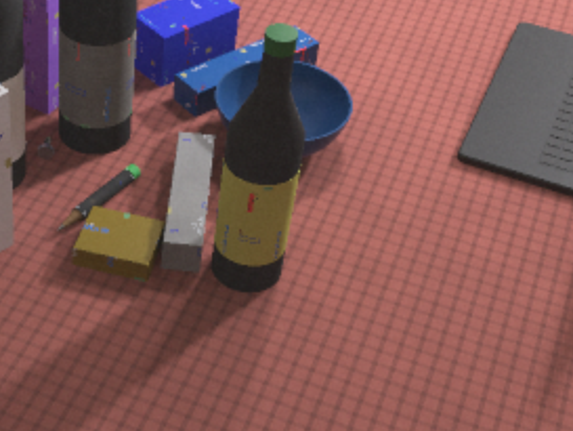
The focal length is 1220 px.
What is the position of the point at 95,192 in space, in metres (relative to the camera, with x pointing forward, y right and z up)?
(1.364, -0.214, 0.027)

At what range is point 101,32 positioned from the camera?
1.32m

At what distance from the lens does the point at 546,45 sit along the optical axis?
1.70 m

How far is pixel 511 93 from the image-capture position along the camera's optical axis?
160.8 cm

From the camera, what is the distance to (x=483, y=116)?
1.56 m

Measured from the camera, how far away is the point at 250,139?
1176 mm

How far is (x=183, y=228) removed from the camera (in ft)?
4.28

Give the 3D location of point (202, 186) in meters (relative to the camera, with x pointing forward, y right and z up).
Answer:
(1.360, -0.093, 0.033)

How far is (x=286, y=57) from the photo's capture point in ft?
3.72

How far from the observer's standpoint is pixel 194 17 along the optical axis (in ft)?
5.06

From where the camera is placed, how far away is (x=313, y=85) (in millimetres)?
1523
